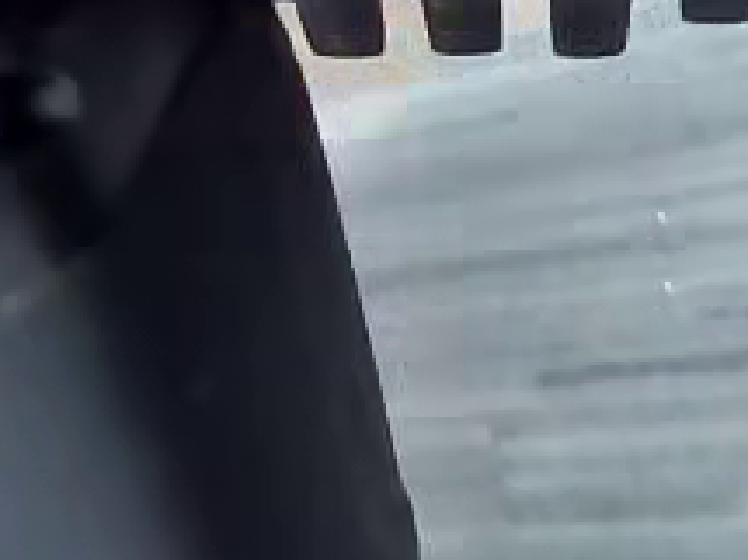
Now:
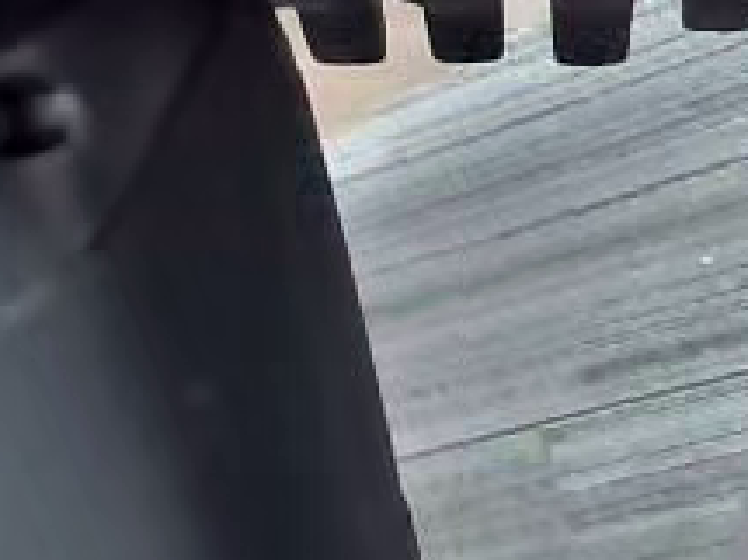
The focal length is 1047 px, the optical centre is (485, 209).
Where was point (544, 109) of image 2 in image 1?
[538, 104]
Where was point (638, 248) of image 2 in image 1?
[610, 265]
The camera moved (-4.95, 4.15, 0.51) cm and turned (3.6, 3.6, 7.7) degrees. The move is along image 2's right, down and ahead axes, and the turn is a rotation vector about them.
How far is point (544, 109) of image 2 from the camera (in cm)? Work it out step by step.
Same point in image 1: (538, 104)
Lens distortion: small
Corrected for the turn = (538, 104) rotated by (-3.6, -3.6, -7.7) degrees = (462, 168)
Parallax in x = 462 − 544 = -82 px
Pixels from centre = 462 − 485 = -23 px
Depth = (focal length × move right − pixels from centre × move ahead) / parallax = (1047 × (-4.95) − (-23) × 0.51) / (-82) = (-5182.65 − (-11.73)) / (-82) = -5170.92 / (-82) = 63.1 cm
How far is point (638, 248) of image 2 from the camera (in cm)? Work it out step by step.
Same point in image 1: (610, 265)
Lens distortion: small
Corrected for the turn = (610, 265) rotated by (-3.6, -3.6, -7.7) degrees = (555, 318)
Parallax in x = 555 − 638 = -83 px
Pixels from centre = 555 − 485 = 70 px
Depth = (focal length × move right − pixels from centre × move ahead) / parallax = (1047 × (-4.95) − 70 × 0.51) / (-83) = (-5182.65 − 35.7) / (-83) = -5218.35 / (-83) = 62.9 cm
